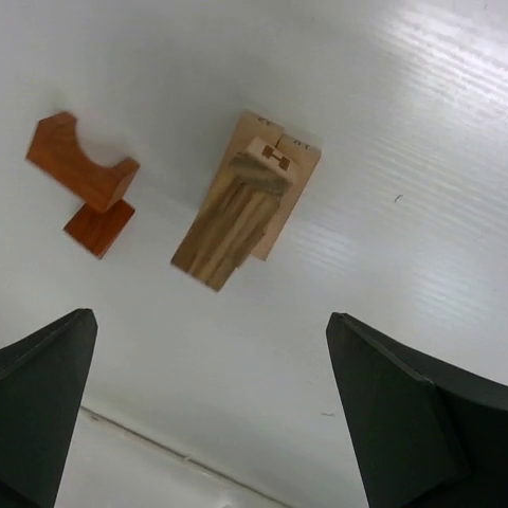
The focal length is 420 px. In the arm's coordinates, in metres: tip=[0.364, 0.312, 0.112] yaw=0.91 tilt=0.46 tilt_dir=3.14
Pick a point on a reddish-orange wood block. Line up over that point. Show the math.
Reddish-orange wood block: pixel (96, 230)
Where the gripper would land: (244, 249)
Offset right in the image: about -0.115 m
Offset up in the image: about -0.028 m (as if seen from straight overhead; perspective puts the point's pixel above the landing spot)
Image right, in the arm's axes = (cos(yaw), sin(yaw)) = (cos(0.91), sin(0.91)) = (0.614, 0.790)
Image up, in the arm's axes = (-sin(yaw), cos(yaw)) = (-0.790, 0.614)
Move = offset right * image right + offset up * image up = -0.115 * (0.614, 0.790) + (-0.028) * (-0.790, 0.614) = (-0.048, -0.108) m
New position = tip + move = (0.364, 0.312) + (-0.048, -0.108) = (0.316, 0.204) m
Length of the move = sqrt((-0.048)^2 + (-0.108)^2) = 0.118 m
Lined up already (within 0.02 m)? 0.118 >= 0.02, so no
